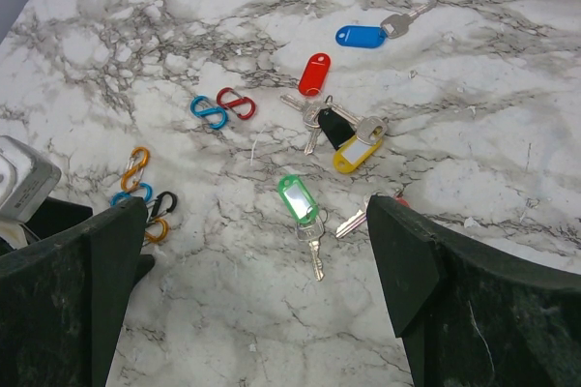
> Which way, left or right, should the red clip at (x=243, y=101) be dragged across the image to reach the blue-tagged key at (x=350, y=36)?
Right
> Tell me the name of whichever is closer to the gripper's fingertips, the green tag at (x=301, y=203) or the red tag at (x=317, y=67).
The green tag
